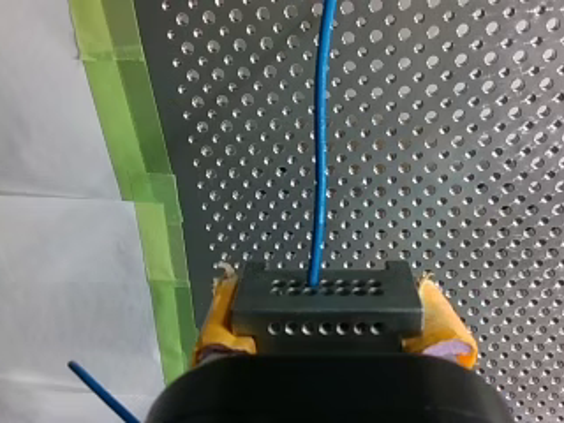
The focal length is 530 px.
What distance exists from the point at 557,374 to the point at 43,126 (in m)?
0.509

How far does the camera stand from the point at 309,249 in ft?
1.528

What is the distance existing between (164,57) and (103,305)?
26.2 centimetres

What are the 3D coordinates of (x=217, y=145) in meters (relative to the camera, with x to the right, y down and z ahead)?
(-0.052, -0.054, 0.437)

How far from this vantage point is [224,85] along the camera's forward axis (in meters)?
0.414

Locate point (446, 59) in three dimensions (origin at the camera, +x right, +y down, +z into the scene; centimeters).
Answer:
(11.8, -10.9, 37.7)

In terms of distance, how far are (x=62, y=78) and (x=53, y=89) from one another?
1.3cm

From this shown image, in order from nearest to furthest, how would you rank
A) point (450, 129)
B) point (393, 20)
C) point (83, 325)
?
point (393, 20)
point (450, 129)
point (83, 325)

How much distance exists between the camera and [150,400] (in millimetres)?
587

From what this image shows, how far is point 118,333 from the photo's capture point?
0.553 metres

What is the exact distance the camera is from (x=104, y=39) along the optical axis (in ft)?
1.362

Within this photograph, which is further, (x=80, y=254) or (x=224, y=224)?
(x=80, y=254)

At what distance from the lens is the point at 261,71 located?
0.404 metres

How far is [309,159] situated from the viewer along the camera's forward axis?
1.406 feet

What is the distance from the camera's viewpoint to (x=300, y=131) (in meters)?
0.419

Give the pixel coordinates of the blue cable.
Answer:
[321,148]

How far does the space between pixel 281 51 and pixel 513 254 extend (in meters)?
0.252

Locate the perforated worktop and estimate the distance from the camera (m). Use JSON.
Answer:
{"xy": [513, 177], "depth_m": 0.407}

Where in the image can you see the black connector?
[326,295]

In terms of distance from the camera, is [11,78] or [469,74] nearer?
[469,74]
